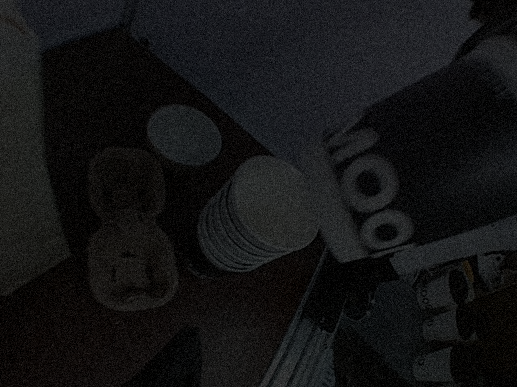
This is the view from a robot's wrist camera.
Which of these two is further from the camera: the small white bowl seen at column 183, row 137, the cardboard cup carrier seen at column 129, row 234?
The small white bowl
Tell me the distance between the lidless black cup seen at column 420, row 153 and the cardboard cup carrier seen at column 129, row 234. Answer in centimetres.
~31.0 centimetres
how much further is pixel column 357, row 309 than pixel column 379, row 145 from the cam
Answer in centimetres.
~37.7 centimetres
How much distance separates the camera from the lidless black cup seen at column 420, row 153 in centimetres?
~8.4 centimetres
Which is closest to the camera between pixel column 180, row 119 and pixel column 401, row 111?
Pixel column 401, row 111
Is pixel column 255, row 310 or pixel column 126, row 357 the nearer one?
Pixel column 126, row 357
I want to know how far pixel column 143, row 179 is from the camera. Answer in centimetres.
~36.5 centimetres
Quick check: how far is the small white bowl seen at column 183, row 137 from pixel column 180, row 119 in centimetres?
~3.2 centimetres
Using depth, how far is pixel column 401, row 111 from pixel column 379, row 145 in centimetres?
~1.6 centimetres
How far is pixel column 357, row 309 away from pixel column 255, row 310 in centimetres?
~21.4 centimetres
